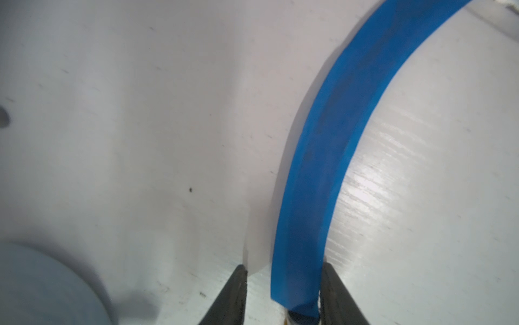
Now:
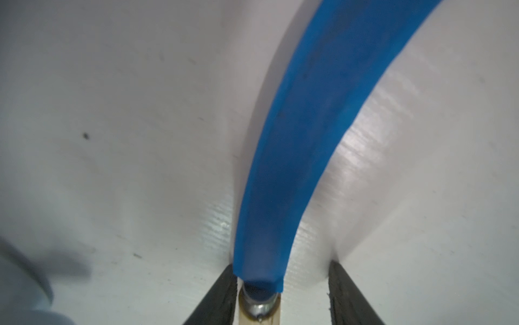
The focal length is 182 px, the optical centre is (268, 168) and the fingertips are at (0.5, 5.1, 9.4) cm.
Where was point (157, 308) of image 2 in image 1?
out of view
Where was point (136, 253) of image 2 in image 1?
[202, 292]
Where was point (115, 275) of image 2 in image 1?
[179, 317]
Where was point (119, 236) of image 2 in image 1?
[192, 274]
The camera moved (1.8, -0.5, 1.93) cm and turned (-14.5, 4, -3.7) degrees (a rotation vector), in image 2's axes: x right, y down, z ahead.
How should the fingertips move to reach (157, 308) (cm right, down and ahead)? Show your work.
Same point in image 1: out of view, so can't triangulate
Estimated depth: about 10.7 cm
Right of the camera: about -6.6 cm
Down from the camera: about 7.7 cm
From the fingertips = (right, down, depth) - fingertips = (-6.6, 7.7, 10.7) - (0.5, 5.1, 9.4) = (-7.1, 2.6, 1.3) cm
Between the fingers? no
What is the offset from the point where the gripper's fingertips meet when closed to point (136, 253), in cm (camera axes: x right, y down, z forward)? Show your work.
Same point in image 1: (202, 292)
Lens distortion: small
With the camera's turn undone = (202, 292) rotated by (14.5, -4, 3.7) degrees = (190, 231)
Disparity in x = 190 - 136 = 54 px
Pixels from centre = 190 - 268 = -78 px
Depth = (focal length * move right - pixels from centre * move ahead) / disparity = (182 * 1.8 - (-78) * 1.93) / 54 = (327.6 - (-150.54)) / 54 = 478.14 / 54 = 8.9 cm
Right of the camera: about -6.5 cm
Down from the camera: about 3.9 cm
From the fingertips = (right, down, depth) - fingertips = (-6.5, 3.9, 8.9) - (0.5, 5.1, 9.4) = (-7.0, -1.2, -0.5) cm
Between the fingers? no
